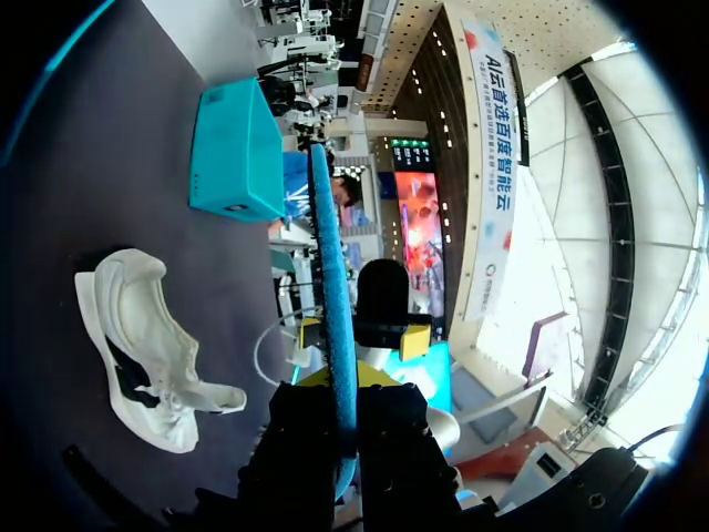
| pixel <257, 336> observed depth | 2.5 feet |
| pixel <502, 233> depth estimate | 18.3 feet |
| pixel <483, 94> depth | 14.0 feet |
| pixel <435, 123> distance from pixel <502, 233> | 13.3 feet |
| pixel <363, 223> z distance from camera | 22.4 feet |
